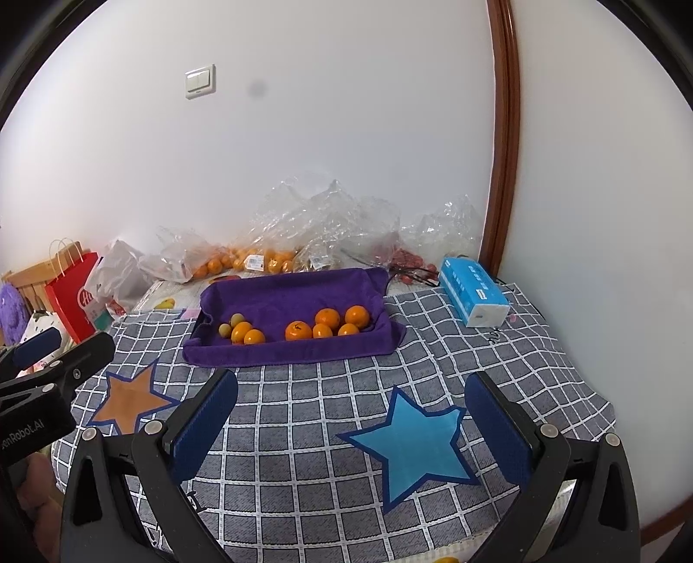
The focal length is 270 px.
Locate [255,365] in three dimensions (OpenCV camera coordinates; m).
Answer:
(-0.145, 0.106, 0.377)

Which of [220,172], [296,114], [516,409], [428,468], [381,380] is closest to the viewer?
[516,409]

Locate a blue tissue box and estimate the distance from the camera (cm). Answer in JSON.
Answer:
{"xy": [474, 296], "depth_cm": 42.7}

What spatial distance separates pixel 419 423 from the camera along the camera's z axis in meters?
0.299

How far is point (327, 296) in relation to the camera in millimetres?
533

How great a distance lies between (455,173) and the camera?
2.044 ft

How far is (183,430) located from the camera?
2.50 inches

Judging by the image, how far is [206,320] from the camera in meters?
0.430

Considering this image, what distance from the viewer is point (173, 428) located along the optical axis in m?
0.063

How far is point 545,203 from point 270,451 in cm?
70.9

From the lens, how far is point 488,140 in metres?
0.570

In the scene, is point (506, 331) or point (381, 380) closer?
point (381, 380)

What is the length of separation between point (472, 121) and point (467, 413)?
682mm

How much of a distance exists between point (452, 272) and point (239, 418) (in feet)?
1.468

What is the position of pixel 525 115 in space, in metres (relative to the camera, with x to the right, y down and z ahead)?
(0.444, -0.460, 0.454)

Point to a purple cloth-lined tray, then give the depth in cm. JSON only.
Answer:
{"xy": [285, 290], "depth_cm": 54.7}

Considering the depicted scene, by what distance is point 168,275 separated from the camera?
21.60 inches

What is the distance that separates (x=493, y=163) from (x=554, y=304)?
16.26 inches

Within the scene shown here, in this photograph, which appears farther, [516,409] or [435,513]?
[435,513]
